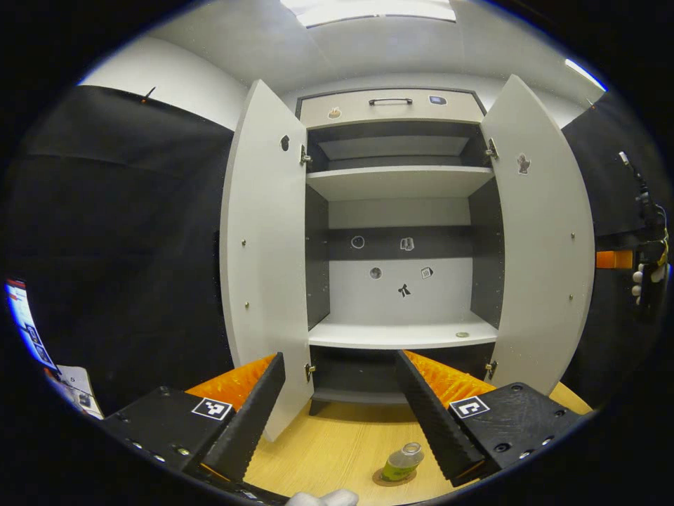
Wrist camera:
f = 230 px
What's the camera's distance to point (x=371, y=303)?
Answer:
0.710 m.
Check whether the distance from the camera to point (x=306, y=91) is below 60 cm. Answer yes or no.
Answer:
No.
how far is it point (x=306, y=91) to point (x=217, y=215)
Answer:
1.579 m.
